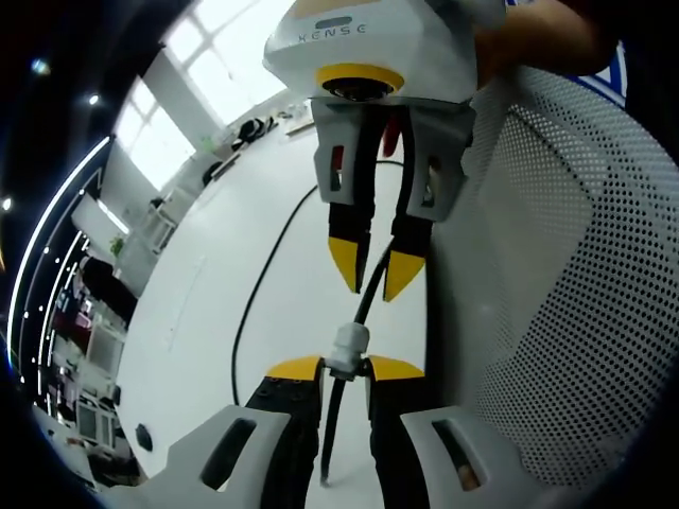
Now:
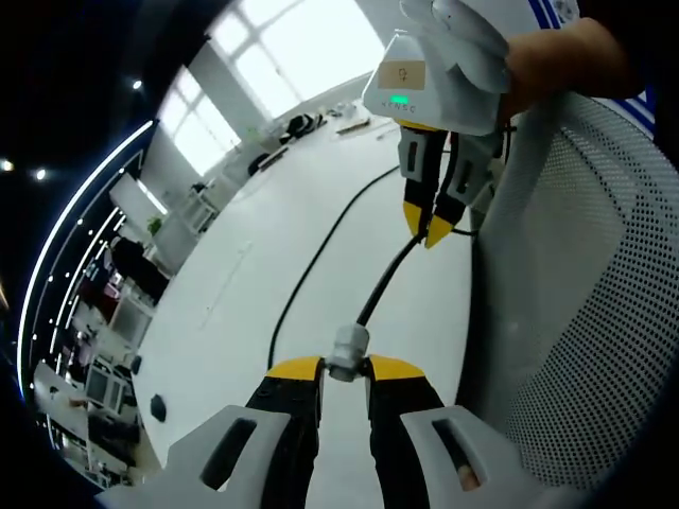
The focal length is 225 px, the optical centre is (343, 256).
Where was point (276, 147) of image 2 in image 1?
[228, 155]
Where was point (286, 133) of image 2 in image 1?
[238, 139]
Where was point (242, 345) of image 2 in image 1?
[206, 364]
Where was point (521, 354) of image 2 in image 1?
[487, 350]
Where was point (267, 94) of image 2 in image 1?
[219, 101]
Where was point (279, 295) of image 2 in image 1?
[235, 309]
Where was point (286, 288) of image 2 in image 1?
[241, 302]
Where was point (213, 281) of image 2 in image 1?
[174, 300]
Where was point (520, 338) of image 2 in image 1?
[484, 333]
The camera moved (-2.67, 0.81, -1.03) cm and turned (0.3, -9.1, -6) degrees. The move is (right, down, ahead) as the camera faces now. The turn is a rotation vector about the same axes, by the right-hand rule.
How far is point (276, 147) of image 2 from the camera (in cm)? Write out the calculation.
Same point in image 1: (228, 155)
Lens distortion: too large to triangulate
Estimated depth ≈ 160.8 cm
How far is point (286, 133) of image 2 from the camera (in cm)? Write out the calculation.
Same point in image 1: (238, 139)
Lens distortion: too large to triangulate
Estimated depth ≈ 135.0 cm
